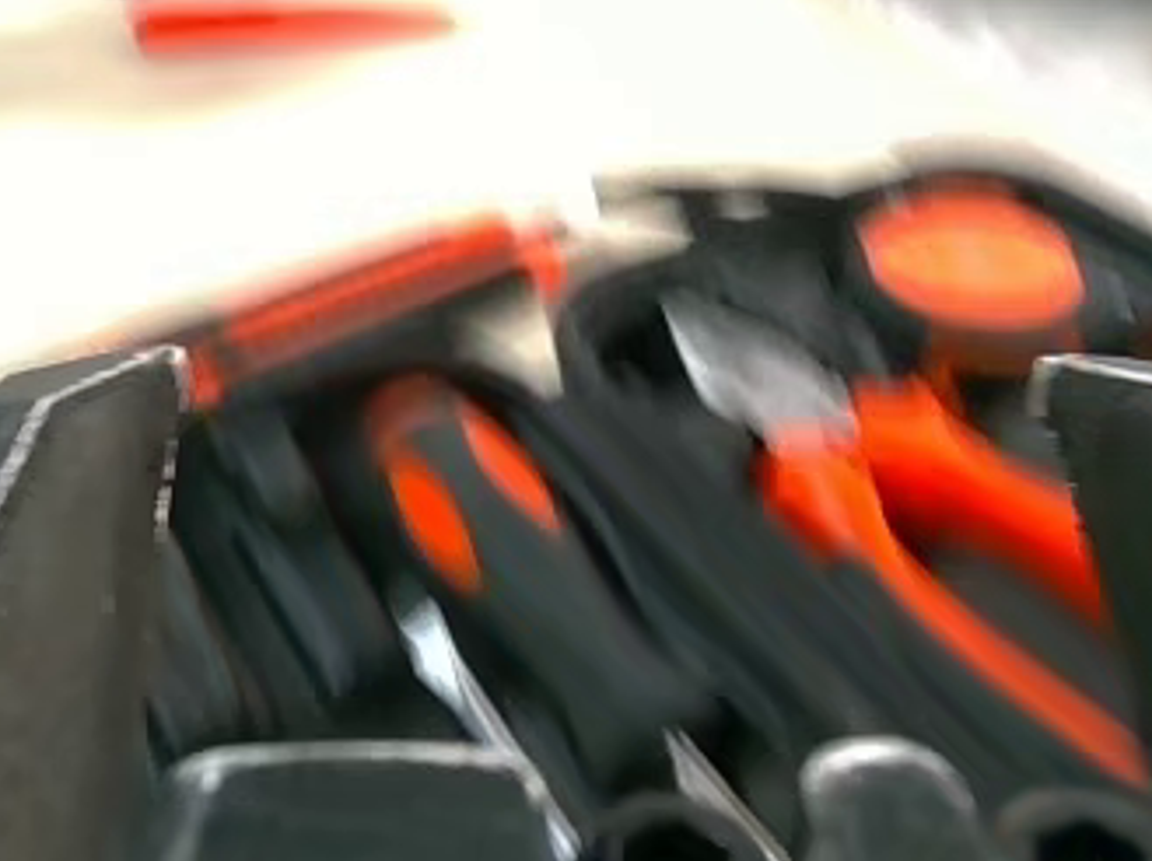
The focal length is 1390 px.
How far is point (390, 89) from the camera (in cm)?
43.1
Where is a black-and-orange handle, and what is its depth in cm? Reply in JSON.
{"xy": [505, 561], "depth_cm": 23.4}
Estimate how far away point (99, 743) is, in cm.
8.1
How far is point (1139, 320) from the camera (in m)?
0.29
